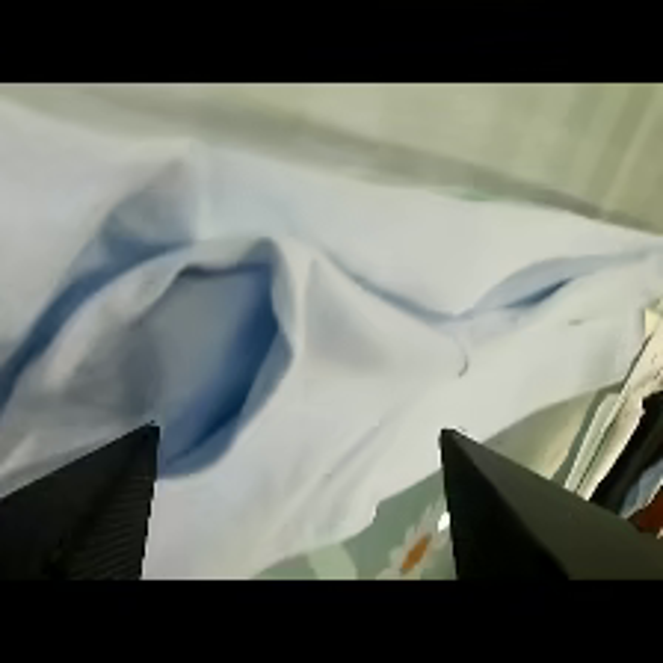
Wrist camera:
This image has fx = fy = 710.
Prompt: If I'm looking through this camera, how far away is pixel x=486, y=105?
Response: That's 30.4 centimeters.

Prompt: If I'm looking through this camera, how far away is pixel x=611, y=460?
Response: That's 107.2 centimeters.

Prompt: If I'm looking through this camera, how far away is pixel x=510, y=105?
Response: That's 32.0 centimeters.

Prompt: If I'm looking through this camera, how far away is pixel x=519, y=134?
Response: That's 34.0 centimeters.

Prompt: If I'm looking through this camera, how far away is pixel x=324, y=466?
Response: That's 34.1 centimeters.

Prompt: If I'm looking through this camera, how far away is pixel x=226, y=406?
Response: That's 24.8 centimeters.

